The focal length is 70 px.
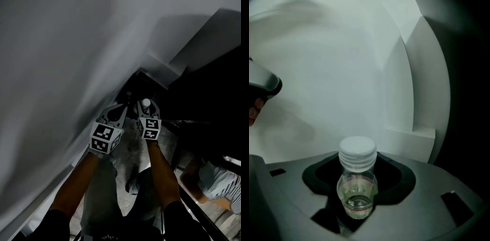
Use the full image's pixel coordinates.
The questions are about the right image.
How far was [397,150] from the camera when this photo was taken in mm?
366

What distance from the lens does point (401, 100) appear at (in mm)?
319

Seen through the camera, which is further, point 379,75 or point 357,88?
point 379,75

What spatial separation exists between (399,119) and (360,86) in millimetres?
241

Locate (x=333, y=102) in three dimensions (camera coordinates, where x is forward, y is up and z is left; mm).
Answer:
(204, 58, 112)

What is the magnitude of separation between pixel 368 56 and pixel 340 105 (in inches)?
11.40

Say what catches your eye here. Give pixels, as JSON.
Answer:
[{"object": "small clear bottle", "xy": [358, 188]}]

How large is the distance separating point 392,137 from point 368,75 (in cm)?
33.1

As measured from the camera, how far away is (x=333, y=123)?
0.685ft

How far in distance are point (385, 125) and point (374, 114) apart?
10.4 cm

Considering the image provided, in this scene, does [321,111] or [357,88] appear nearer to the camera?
[321,111]

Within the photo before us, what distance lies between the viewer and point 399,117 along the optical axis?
1.139ft

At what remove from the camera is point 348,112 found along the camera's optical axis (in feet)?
0.80

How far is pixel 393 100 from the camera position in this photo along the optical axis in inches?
13.53

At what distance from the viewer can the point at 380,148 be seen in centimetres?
39.9

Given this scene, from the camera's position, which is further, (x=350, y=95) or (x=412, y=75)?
(x=412, y=75)

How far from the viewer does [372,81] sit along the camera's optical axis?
1.011ft

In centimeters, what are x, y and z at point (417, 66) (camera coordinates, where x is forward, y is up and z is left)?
(27.9, 27.0, -25.2)
